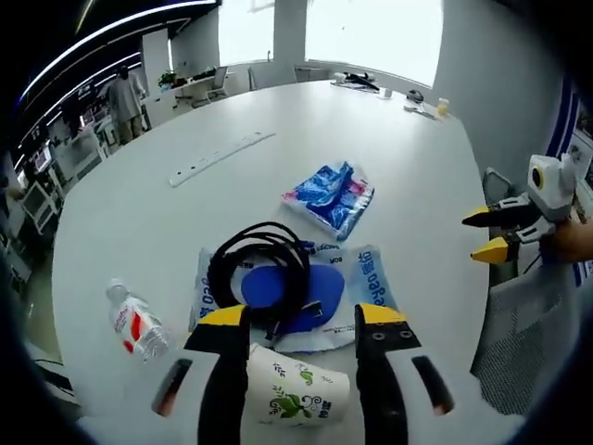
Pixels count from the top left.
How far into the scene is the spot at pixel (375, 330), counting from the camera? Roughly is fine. 78 mm.
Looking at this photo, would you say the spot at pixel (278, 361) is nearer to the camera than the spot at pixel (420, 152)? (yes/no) Yes.
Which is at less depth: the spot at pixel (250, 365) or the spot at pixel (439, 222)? The spot at pixel (250, 365).
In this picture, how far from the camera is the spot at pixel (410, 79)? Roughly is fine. 1522 mm.
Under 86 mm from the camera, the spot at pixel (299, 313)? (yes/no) No.
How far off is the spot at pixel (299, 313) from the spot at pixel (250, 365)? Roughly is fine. 79 mm.
